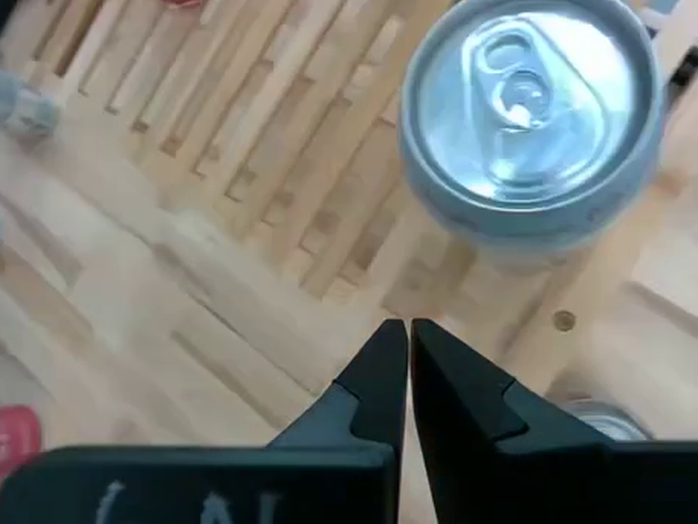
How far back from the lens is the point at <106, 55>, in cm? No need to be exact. 31 centimetres.
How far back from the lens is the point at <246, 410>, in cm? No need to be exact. It's 44 centimetres away.
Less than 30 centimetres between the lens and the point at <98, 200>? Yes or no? No
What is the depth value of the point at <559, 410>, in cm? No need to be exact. Close to 6 centimetres.
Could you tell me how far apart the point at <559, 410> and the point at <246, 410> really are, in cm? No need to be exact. About 41 centimetres, straight-line.
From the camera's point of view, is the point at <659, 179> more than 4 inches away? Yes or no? Yes
